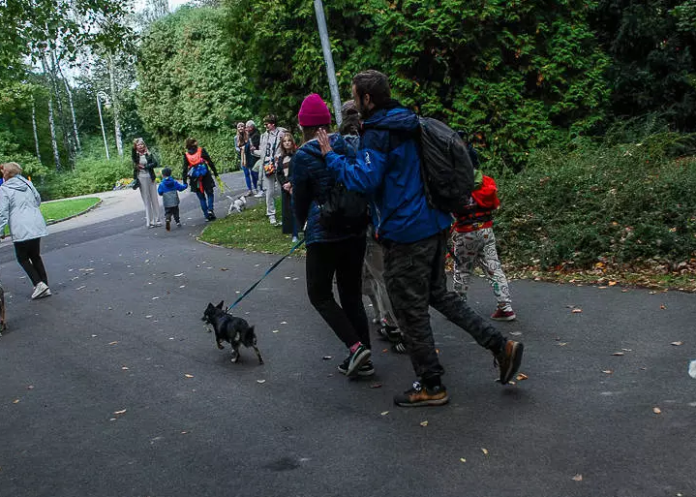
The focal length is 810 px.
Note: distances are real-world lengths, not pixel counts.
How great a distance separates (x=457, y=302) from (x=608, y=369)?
1.39 m

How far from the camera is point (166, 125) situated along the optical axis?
158ft

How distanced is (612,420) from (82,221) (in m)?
23.7

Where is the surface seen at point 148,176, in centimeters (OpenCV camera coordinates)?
(-510, -183, 2042)

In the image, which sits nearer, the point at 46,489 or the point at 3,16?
the point at 46,489

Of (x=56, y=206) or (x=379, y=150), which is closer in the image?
(x=379, y=150)

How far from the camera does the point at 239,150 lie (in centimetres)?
2161

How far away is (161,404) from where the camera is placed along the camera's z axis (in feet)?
21.6

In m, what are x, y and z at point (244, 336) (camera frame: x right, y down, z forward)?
(-0.94, 0.80, 7.29)

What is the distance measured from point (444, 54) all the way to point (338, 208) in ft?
37.7

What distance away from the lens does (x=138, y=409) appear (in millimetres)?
6542

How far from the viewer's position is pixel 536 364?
647 cm

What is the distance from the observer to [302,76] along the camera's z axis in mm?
19340

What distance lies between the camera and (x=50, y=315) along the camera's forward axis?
1095 centimetres

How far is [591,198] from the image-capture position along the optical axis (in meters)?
11.0

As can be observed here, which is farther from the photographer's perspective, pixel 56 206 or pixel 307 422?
pixel 56 206

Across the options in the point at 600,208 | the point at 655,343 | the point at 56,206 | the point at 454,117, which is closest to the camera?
the point at 655,343

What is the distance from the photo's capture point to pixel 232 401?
6.44m

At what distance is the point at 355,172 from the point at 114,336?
5055 mm

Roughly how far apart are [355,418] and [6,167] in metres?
8.05

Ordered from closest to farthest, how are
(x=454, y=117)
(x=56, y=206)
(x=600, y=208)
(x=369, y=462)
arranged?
(x=369, y=462)
(x=600, y=208)
(x=454, y=117)
(x=56, y=206)

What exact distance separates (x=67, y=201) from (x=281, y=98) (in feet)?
73.7

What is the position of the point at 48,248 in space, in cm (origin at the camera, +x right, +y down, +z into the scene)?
(-728, 0, 1929)
